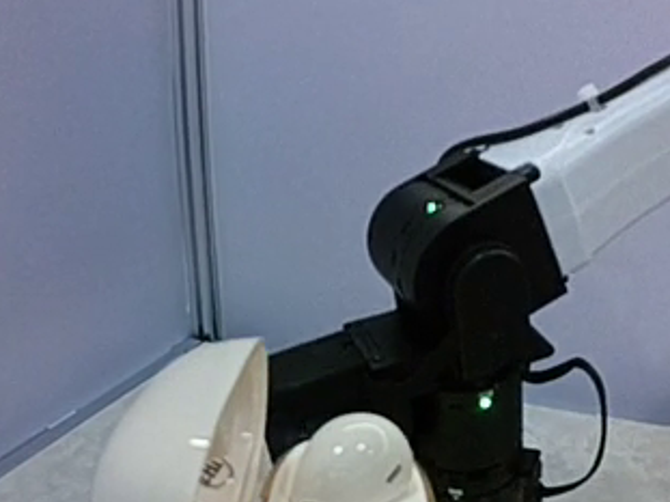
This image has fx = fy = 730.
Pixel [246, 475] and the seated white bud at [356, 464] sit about 1.6 cm from each other.
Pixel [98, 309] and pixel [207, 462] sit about 77.1 cm from each other.
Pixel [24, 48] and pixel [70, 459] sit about 40.7 cm from each other.
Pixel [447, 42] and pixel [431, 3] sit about 4.6 cm from each other.
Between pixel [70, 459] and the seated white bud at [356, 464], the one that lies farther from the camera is pixel [70, 459].
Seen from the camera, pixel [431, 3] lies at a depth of 75.9 cm.
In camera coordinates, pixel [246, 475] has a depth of 9.6 cm.
